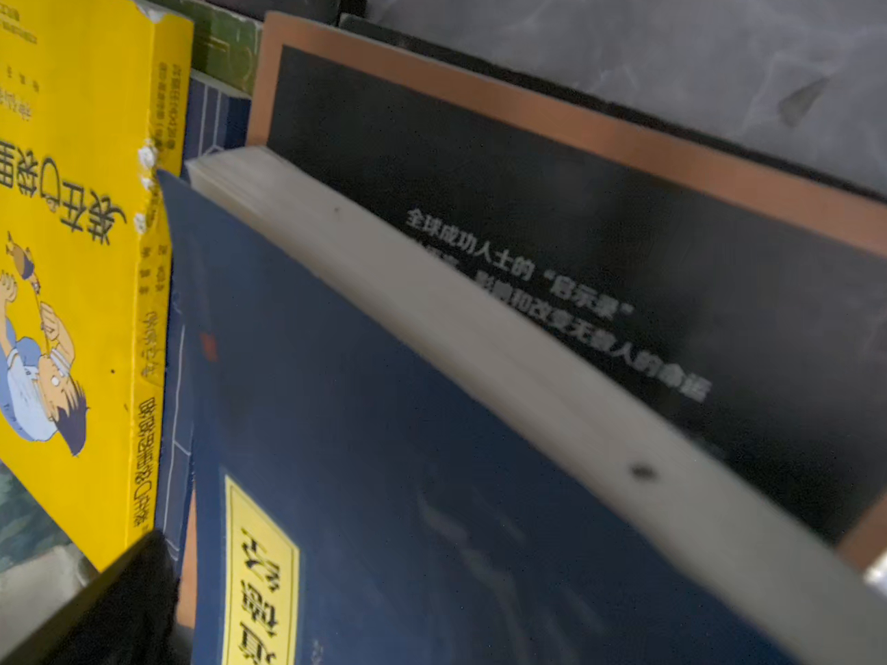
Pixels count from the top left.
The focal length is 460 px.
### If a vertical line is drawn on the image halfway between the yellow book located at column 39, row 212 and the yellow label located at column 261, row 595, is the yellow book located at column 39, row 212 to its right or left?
Left

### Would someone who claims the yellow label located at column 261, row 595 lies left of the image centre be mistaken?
No

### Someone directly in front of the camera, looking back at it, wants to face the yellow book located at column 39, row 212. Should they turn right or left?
Right

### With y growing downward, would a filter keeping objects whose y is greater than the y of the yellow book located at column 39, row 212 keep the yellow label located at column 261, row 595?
Yes

